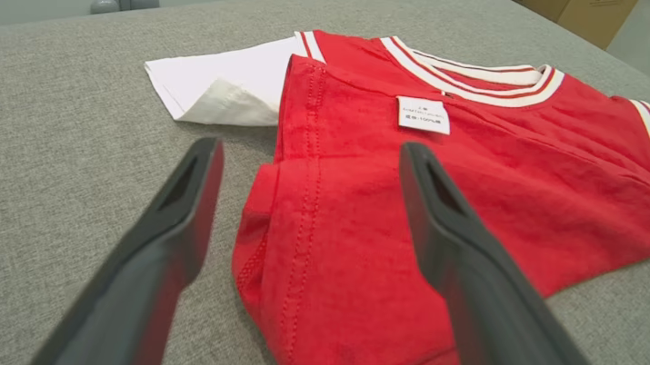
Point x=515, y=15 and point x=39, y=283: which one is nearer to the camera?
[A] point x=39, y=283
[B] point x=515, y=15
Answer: A
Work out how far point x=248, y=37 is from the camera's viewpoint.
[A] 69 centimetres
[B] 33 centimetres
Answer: B
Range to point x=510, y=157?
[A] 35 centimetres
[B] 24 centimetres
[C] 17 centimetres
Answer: B
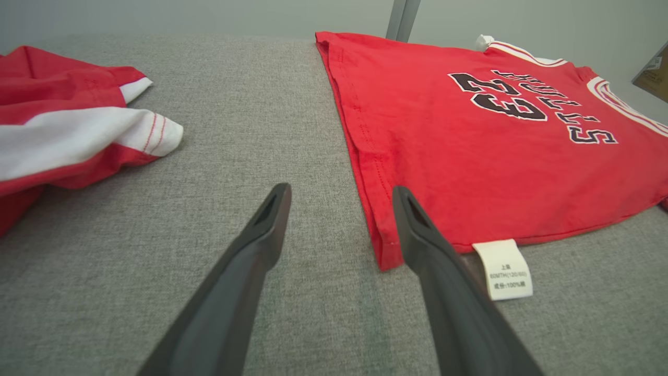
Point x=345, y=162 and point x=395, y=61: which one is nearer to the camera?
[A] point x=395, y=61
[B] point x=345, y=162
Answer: B
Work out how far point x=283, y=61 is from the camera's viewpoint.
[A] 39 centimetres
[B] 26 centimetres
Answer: B
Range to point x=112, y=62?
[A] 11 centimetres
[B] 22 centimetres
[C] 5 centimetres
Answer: B
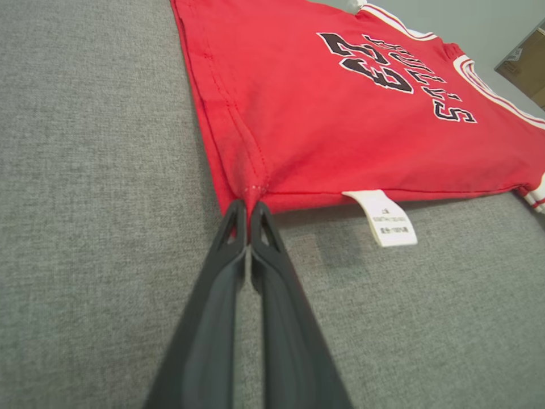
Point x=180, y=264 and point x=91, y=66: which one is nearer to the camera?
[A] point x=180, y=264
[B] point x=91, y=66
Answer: A
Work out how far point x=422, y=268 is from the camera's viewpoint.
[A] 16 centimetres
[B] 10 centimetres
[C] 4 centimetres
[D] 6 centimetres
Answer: A
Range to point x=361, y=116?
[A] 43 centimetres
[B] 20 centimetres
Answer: B
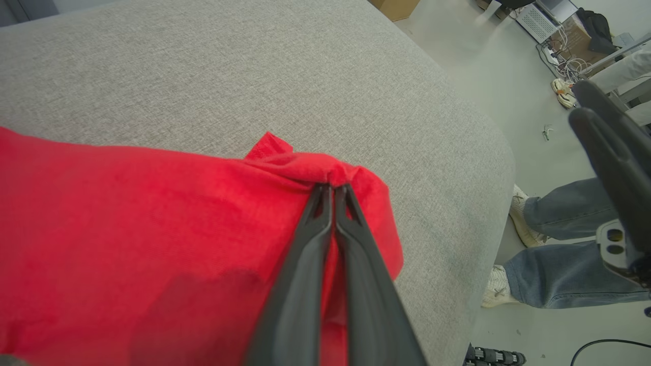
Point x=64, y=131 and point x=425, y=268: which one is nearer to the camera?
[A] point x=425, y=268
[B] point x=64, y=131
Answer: B
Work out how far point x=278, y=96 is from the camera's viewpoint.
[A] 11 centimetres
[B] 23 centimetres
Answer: B
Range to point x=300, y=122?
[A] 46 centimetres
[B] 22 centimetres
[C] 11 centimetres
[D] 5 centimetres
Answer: B
